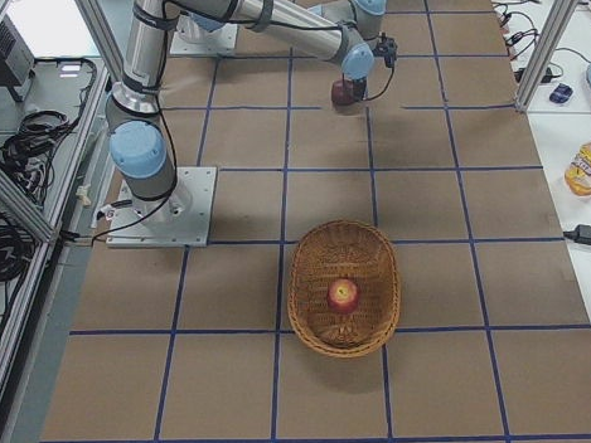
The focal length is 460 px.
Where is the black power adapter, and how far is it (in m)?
(587, 234), 1.255 m
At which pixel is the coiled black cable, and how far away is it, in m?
(1, 254), 2.000 m
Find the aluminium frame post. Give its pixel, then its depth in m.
(563, 6), 1.130 m
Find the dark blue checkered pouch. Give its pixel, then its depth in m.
(560, 95), 1.530 m
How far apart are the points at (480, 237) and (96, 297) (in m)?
0.957
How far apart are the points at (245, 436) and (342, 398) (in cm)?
21.4
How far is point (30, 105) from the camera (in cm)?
237.7
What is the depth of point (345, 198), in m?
1.252
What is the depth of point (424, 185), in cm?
127.0
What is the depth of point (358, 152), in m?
1.335
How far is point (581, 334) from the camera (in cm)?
105.4
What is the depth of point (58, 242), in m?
2.022
